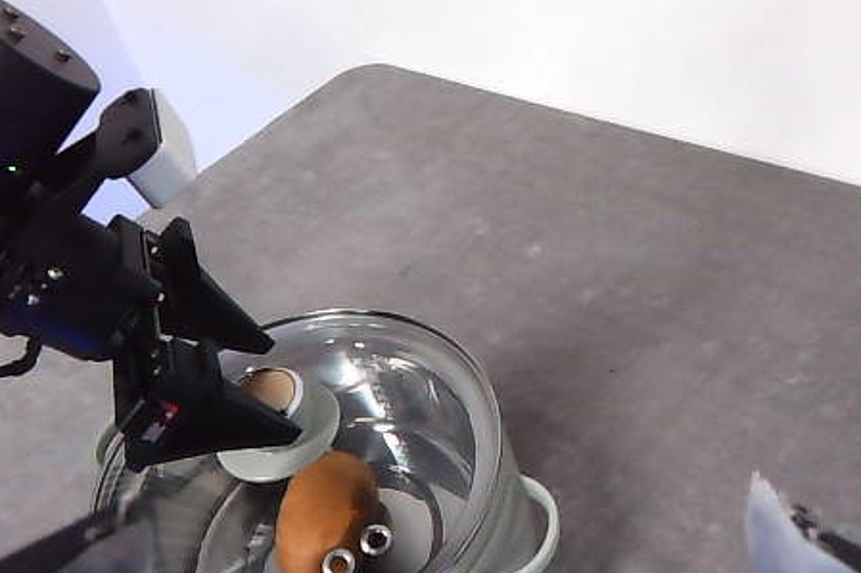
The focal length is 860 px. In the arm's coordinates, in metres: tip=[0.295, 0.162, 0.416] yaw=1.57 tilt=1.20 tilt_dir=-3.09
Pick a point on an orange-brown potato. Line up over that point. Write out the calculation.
Orange-brown potato: pixel (330, 503)
Where the gripper would land: below the picture
Gap right in the picture ≈ -0.111 m
Gap up in the picture ≈ 0.231 m
Picture right, in the arm's axes = (cos(yaw), sin(yaw)) = (cos(1.57), sin(1.57)) = (0.001, 1.000)
Picture up, in the arm's axes = (-sin(yaw), cos(yaw)) = (-1.000, 0.001)
Move = gap right · picture right + gap up · picture up = -0.111 · (0.001, 1.000) + 0.231 · (-1.000, 0.001) = (-0.231, -0.111) m
New position = tip + move = (0.295, 0.162) + (-0.231, -0.111) = (0.064, 0.051) m
Distance to move = √((-0.231)² + (-0.111)²) = 0.256 m
Lined up to begin with (within 0.02 m)? 0.256 ≥ 0.02, so no
